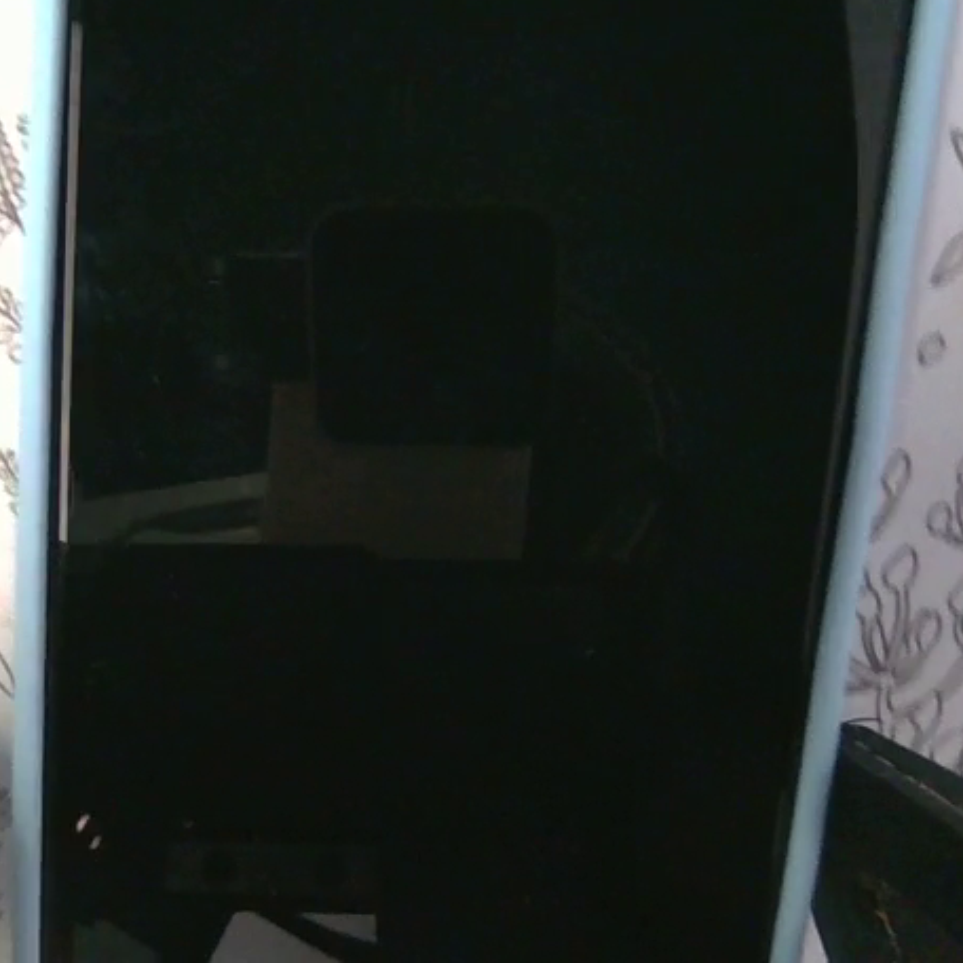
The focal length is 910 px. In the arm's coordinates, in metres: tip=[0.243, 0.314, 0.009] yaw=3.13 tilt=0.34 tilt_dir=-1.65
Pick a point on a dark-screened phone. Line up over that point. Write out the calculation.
Dark-screened phone: at (463, 296)
Spot straight below the gripper: (370, 786)
Error right in the picture: about 0.009 m
Error up in the picture: about 0.050 m
Picture right, in the arm's axes = (cos(yaw), sin(yaw)) = (cos(3.13), sin(3.13)) = (-1.000, 0.012)
Picture up, in the arm's axes = (-sin(yaw), cos(yaw)) = (-0.012, -1.000)
Move = error right * picture right + error up * picture up = 0.009 * (-1.000, 0.012) + 0.050 * (-0.012, -1.000) = (-0.010, -0.050) m
New position = tip + move = (0.243, 0.314) + (-0.010, -0.050) = (0.233, 0.264) m
Length of the move = sqrt((-0.010)^2 + (-0.050)^2) = 0.051 m
Lined up already (within 0.02 m)? 0.051 >= 0.02, so no
